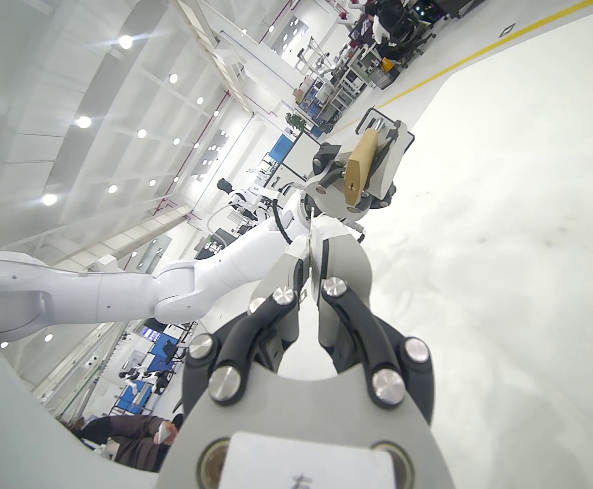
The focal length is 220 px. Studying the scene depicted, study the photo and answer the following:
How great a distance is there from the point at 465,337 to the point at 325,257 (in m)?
0.20

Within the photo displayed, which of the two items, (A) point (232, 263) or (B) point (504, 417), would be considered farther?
(A) point (232, 263)

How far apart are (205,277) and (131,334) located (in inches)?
250.69

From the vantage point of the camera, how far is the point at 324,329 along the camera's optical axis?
10.4 centimetres

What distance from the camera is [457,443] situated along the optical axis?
0.16 metres

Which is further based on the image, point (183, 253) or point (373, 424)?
point (183, 253)

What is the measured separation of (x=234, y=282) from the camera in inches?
16.56

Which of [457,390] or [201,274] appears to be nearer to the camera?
[457,390]

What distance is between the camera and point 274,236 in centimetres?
36.7

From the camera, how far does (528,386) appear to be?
143 mm

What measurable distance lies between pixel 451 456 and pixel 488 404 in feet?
0.17

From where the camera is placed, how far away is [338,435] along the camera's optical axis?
0.177ft

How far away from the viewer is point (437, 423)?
179 mm

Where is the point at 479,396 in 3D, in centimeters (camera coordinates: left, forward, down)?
(-14.8, 16.6, 13.7)

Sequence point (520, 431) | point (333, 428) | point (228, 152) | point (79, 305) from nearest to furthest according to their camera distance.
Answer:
point (333, 428) → point (520, 431) → point (79, 305) → point (228, 152)

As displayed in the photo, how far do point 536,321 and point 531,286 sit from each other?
0.03 meters

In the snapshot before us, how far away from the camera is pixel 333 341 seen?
0.10m

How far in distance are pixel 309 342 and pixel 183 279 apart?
10.70 inches

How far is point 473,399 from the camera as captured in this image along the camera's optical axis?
168 millimetres

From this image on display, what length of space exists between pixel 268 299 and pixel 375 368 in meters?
0.05

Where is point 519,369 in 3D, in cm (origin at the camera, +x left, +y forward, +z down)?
(-17.0, 15.4, 10.8)

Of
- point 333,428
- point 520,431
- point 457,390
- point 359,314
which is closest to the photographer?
point 333,428

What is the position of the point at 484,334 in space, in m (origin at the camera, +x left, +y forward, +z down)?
(-0.168, 0.190, 0.094)
